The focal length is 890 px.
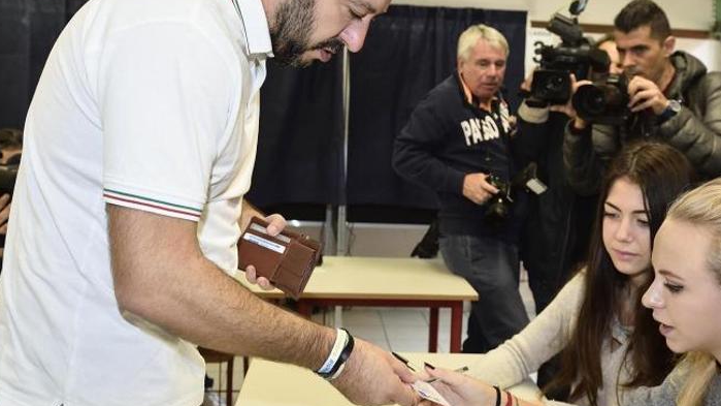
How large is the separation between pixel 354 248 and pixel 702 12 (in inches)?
124

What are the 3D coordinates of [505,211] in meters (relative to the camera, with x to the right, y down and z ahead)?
(0.62, 0.04, 3.75)

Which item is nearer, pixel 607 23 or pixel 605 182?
pixel 605 182

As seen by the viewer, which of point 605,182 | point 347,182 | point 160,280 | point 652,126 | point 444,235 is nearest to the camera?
point 160,280

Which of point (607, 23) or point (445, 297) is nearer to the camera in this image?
point (445, 297)

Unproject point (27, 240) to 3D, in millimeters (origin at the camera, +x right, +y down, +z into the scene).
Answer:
(-497, 55, 1338)

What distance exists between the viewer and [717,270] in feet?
4.75

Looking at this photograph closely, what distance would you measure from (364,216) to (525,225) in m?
2.47

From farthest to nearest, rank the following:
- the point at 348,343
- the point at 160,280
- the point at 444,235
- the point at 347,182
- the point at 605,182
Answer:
the point at 347,182 → the point at 444,235 → the point at 605,182 → the point at 348,343 → the point at 160,280

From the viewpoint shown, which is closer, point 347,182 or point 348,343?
point 348,343

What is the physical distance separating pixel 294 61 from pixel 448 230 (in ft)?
8.42

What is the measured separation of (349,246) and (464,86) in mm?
2772

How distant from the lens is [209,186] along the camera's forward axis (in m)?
1.32

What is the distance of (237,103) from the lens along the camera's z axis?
1.24 meters

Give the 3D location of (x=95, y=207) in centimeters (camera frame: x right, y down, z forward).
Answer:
(-38, 1, 127)

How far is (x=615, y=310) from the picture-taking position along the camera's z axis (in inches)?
88.6

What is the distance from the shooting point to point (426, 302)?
3.62 meters

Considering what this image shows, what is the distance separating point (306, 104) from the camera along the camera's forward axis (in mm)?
6076

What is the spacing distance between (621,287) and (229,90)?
1.41 m

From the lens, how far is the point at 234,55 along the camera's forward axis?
122 centimetres

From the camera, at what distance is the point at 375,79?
611 centimetres

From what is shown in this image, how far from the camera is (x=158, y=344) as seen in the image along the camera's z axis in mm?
1357

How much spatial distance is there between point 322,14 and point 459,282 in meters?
2.58
